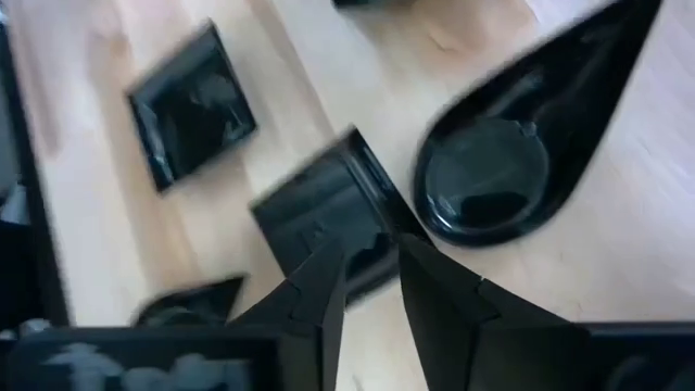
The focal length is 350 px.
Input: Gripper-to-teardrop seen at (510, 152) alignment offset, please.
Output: Right 4.5 centimeters, up 2.7 centimeters.
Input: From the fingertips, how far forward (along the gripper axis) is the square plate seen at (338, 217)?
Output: 3.7 centimeters.
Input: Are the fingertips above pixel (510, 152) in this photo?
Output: No.
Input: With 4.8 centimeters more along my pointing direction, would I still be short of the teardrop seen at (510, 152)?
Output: No.
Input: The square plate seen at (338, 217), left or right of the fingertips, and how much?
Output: Left 1.4 centimeters.
